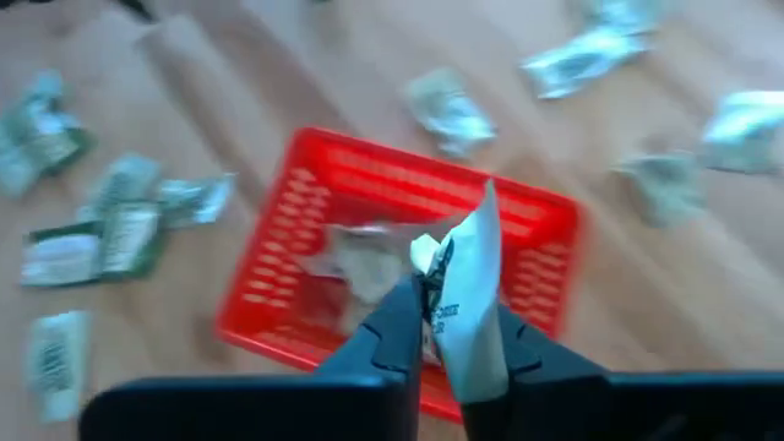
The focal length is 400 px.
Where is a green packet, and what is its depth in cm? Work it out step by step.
Position in the image: (64, 249)
Endpoints: (61, 227), (61, 286)
Apparent size = 286 − 227 = 59 px
Physical size ≈ 3.9 cm
Distance = focal length × physical size ÷ apparent size = 400 × 3.9 ÷ 59 = 26.4 cm
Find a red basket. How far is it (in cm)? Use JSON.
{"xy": [352, 183], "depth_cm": 24.4}
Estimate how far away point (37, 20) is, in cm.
30.9
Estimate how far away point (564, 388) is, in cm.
4.5
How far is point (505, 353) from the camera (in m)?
0.065
